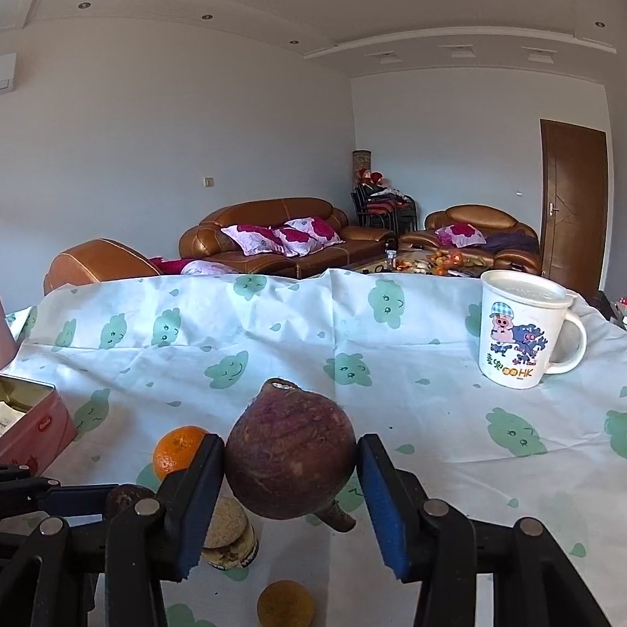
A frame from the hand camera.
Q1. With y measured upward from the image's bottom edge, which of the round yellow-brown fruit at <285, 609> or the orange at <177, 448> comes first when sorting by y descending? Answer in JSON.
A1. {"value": "the orange"}

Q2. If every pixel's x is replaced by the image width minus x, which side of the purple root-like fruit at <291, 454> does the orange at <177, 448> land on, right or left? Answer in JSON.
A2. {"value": "right"}

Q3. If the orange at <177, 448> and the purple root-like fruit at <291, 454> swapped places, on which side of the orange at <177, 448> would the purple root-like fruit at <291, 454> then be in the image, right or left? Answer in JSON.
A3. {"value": "left"}

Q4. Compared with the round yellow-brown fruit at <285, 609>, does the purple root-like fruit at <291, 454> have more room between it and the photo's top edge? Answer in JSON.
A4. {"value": "no"}

